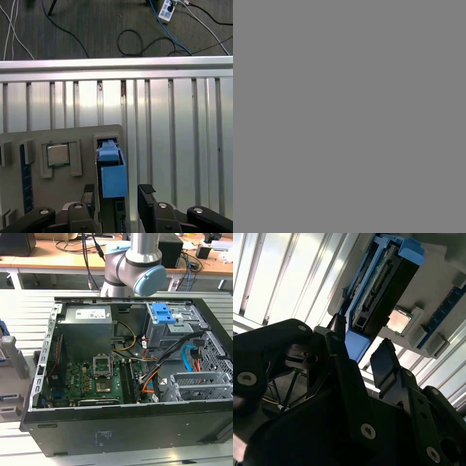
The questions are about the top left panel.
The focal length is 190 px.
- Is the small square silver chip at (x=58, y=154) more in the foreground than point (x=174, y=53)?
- yes
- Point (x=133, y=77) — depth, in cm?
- It's 32.7 cm away.
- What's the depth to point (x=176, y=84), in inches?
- I'd say 13.1 in.
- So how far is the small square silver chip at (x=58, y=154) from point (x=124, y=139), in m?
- Around 0.110 m.
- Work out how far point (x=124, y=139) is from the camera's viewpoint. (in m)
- 0.324 m or so.
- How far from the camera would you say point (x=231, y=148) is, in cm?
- The depth is 33.5 cm.
